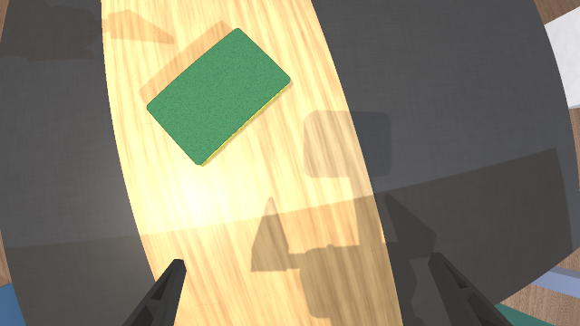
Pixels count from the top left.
<question>What depth would a depth sensor at the camera report for the sponge located at (218, 96), in mm?</question>
<answer>~251 mm</answer>
<question>How far apart are the spot at (28, 260) and the sponge located at (218, 96) in real space, point to point, in mm?</question>
<answer>~287 mm</answer>
<question>Need depth of the spot at (507, 181) from the camera. Measure in mm.</question>
<answer>~324 mm</answer>
<question>Which is closer to where the photo was taken from, the spot at (230, 219) or the spot at (418, 34)?</question>
<answer>the spot at (230, 219)</answer>
<question>Roughly how far is the spot at (230, 219) from the spot at (18, 183) in the actual scene, in mm?</question>
<answer>~253 mm</answer>
<question>Say the depth of the spot at (562, 48). Measure in mm.</question>
<answer>~1161 mm</answer>
